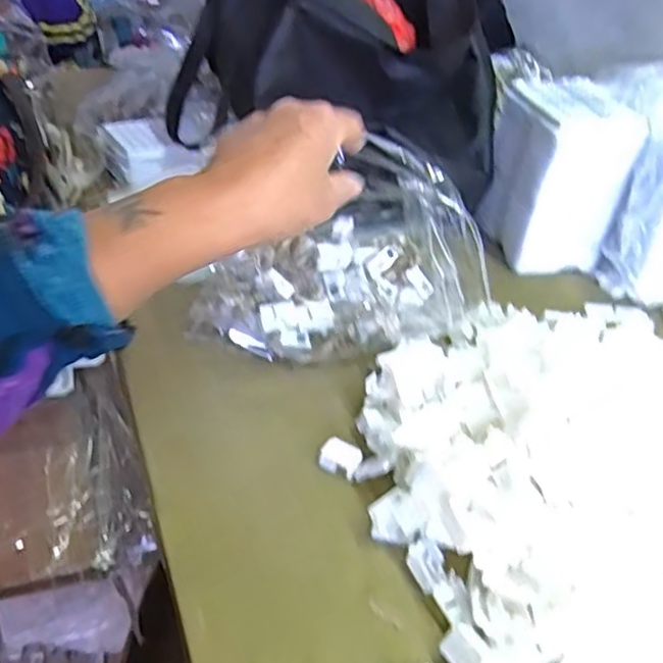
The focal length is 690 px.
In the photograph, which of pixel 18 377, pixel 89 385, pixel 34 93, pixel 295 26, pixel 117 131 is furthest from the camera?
pixel 34 93

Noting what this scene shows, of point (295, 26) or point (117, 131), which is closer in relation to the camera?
point (295, 26)

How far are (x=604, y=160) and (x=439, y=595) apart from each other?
0.453 metres

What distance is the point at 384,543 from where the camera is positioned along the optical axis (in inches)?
16.43

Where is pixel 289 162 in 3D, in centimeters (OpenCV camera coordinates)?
(-2.3, -9.3, 37.9)

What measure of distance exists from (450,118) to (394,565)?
0.512 meters

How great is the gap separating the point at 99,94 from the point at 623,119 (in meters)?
0.603

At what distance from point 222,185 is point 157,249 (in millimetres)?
49

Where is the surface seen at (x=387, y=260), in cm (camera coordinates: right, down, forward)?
(4.5, -5.7, 56.0)

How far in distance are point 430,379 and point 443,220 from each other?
0.403 ft

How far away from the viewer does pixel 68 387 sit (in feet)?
1.710

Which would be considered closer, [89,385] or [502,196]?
[89,385]

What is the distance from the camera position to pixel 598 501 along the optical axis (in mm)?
412

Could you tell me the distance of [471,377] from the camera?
0.500 meters

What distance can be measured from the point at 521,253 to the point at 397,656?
45.1 cm

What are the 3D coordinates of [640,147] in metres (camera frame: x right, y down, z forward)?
(0.287, -0.171, 0.644)

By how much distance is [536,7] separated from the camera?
40.34 inches

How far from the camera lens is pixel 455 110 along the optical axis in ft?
2.467

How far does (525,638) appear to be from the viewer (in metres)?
0.350

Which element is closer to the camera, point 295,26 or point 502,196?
point 295,26

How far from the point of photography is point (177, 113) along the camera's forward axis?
80.9 cm

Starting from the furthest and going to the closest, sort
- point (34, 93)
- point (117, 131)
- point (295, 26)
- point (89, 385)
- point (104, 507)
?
point (34, 93) → point (117, 131) → point (295, 26) → point (89, 385) → point (104, 507)

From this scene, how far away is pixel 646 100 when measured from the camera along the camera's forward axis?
65.5 cm
